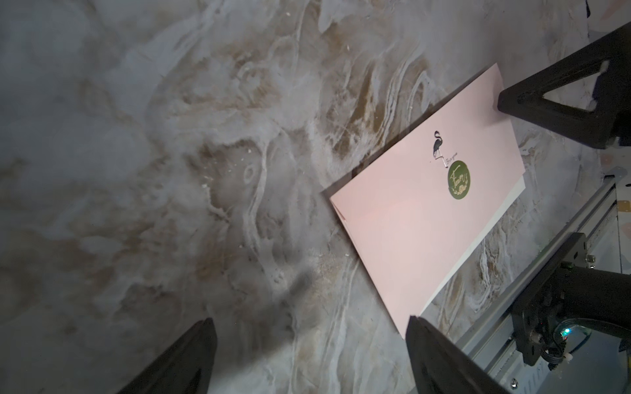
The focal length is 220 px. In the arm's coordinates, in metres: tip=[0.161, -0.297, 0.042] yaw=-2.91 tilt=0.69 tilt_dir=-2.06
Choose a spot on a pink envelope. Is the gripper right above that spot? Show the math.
Pink envelope: pixel (417, 209)
Where the gripper would land: (286, 305)
Offset right in the picture ≈ 0.104 m
Offset up in the picture ≈ 0.048 m
Picture right, in the arm's axes = (cos(yaw), sin(yaw)) = (cos(-2.91), sin(-2.91)) = (-0.973, -0.230)
Picture up, in the arm's axes = (-sin(yaw), cos(yaw)) = (0.230, -0.973)
Move = offset right × picture right + offset up × picture up = 0.104 × (-0.973, -0.230) + 0.048 × (0.230, -0.973) = (-0.090, -0.071) m
New position = tip + move = (0.161, -0.297) + (-0.090, -0.071) = (0.071, -0.368) m
Distance to move = √((-0.090)² + (-0.071)²) = 0.115 m
Lined up (within 0.02 m)? 0.115 ≥ 0.02, so no
